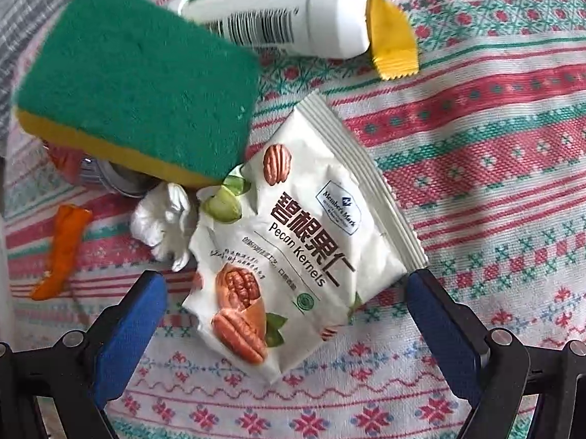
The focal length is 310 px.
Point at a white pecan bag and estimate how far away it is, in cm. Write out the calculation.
Location: (291, 257)
Edge pixels: (231, 178), (347, 324)
Size in the image = √((347 − 231)² + (324 − 178)²) = 186 px
Physical size ≈ 6.7 cm
Distance from the camera = focal length × physical size ÷ size in the image = 310 × 6.7 ÷ 186 = 11.2 cm
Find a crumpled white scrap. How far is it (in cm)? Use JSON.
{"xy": [162, 221], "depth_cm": 13.0}
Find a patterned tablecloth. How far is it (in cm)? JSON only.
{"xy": [539, 186], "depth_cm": 9.4}
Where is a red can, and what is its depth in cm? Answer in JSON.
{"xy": [73, 161], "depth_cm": 13.2}
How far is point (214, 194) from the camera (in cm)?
11.1
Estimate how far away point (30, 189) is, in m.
0.199
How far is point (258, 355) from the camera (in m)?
0.114
